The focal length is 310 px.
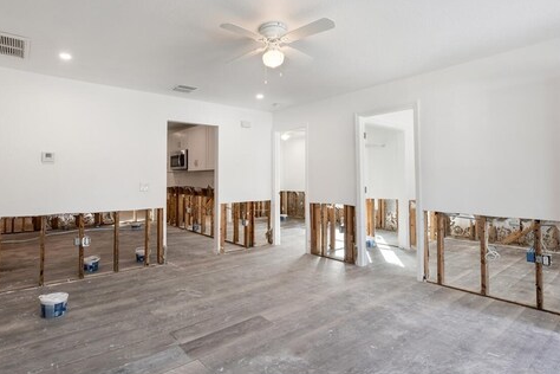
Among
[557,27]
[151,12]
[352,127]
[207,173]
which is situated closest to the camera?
[151,12]

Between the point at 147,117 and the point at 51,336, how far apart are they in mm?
3111

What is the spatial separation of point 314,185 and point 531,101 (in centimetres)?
299

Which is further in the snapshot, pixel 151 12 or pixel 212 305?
pixel 212 305

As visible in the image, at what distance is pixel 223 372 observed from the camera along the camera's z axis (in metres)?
2.18

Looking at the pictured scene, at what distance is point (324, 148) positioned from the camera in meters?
5.36

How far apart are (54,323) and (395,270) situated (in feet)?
13.8

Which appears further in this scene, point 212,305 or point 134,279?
point 134,279

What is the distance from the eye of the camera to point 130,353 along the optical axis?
232cm

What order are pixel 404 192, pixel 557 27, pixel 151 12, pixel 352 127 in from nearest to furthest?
pixel 151 12, pixel 557 27, pixel 352 127, pixel 404 192

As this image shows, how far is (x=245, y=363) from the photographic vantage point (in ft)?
7.49

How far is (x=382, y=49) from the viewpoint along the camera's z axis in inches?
128

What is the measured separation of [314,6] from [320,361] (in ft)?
8.63

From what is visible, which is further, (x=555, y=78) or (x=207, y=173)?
(x=207, y=173)

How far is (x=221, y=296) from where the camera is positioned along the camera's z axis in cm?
351

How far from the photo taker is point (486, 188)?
3736mm

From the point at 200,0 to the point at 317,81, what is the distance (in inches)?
91.8

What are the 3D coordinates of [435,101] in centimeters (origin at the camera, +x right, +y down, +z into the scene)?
(188, -108, 405)

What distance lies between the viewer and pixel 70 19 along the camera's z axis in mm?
2309

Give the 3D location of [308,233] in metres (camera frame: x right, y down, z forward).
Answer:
(0.46, 0.81, 5.69)

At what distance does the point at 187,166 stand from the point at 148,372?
592 cm

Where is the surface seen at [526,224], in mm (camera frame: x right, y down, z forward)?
(4551, 657, 6533)

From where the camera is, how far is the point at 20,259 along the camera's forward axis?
179 inches
